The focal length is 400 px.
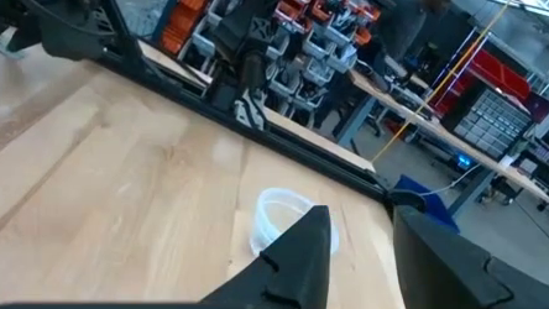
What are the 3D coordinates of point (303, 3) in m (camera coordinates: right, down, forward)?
(0.166, -0.827, 2.165)

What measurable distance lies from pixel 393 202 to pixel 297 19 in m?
1.69

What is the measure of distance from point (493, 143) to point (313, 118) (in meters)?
1.30

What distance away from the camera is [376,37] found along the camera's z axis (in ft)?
7.76

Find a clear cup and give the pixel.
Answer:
(276, 216)

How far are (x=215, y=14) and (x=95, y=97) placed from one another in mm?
1831

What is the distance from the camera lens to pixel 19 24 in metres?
0.49

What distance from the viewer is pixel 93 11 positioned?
49.7cm

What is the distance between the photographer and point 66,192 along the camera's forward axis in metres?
0.40

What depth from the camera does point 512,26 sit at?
16.182ft

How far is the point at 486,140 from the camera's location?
2.62 m

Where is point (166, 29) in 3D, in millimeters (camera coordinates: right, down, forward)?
(-640, -758, 2491)

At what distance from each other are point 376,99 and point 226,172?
1.95m

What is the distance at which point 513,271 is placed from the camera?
0.06m

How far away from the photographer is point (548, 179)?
5.02m

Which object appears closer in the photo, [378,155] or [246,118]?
[246,118]

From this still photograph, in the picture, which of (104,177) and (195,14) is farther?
(195,14)

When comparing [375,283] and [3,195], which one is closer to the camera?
[3,195]
